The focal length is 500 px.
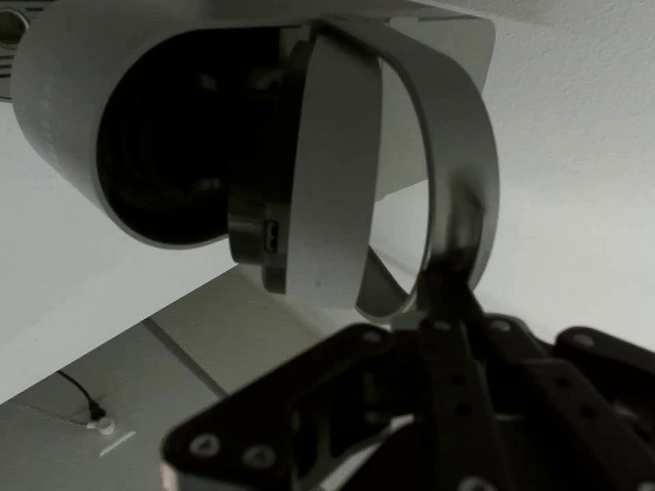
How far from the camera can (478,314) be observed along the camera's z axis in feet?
0.438

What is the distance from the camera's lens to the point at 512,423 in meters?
0.094

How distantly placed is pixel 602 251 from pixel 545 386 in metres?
0.541

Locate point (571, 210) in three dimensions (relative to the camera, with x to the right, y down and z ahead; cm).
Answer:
(28.2, -4.1, 56.3)

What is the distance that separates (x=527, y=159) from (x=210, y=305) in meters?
0.794

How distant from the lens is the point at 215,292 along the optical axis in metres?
1.170

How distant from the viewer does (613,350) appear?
113 mm

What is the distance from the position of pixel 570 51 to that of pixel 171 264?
0.507m

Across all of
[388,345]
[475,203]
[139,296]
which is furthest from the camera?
[139,296]

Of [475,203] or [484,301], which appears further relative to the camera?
[484,301]

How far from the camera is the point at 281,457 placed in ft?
0.283

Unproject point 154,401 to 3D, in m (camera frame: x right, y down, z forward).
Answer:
(-0.333, 0.302, 0.989)

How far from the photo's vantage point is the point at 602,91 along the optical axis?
0.486 metres

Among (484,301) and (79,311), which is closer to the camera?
(79,311)

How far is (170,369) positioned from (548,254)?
764 millimetres

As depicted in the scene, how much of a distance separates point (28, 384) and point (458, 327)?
597 mm

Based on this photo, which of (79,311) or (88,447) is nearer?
(79,311)

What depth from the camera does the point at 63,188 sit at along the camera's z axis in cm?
48.9

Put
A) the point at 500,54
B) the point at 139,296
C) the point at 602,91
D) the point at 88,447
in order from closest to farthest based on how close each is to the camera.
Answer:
the point at 602,91
the point at 500,54
the point at 139,296
the point at 88,447

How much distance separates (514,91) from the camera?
21.57 inches

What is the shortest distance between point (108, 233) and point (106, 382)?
0.567 m

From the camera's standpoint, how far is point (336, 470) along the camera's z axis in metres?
0.110

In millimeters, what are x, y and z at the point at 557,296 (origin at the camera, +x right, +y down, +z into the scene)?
(295, 66, 627)
